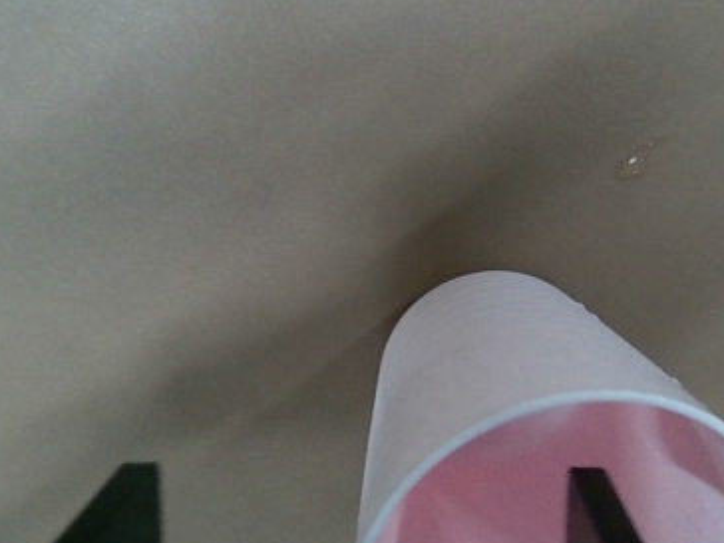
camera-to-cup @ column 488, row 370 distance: 13 centimetres.
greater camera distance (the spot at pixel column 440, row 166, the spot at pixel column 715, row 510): The spot at pixel column 440, row 166.
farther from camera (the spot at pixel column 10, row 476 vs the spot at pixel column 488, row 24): The spot at pixel column 10, row 476.
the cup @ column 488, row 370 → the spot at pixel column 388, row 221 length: 7 centimetres.
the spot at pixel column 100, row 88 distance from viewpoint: 18 centimetres.
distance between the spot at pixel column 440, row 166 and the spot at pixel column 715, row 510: 10 centimetres.
